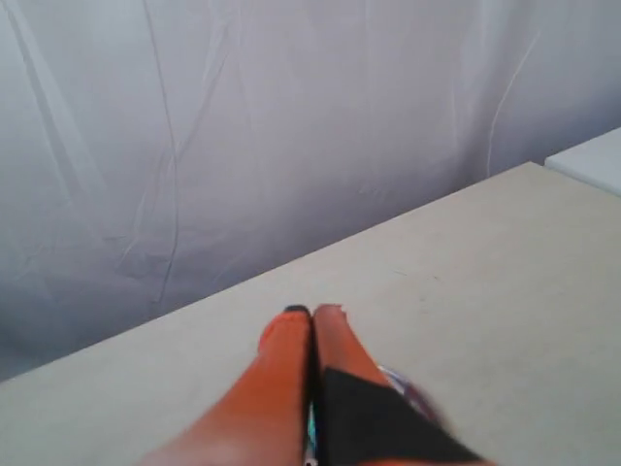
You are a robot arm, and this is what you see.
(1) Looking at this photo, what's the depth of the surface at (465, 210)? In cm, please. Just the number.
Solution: 96.1
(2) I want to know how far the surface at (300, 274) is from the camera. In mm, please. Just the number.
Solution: 826
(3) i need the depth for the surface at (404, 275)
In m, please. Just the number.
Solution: 0.806
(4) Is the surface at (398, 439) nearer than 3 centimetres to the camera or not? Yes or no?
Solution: No
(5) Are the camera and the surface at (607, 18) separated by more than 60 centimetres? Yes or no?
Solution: Yes
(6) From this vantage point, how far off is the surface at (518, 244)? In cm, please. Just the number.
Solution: 85.3
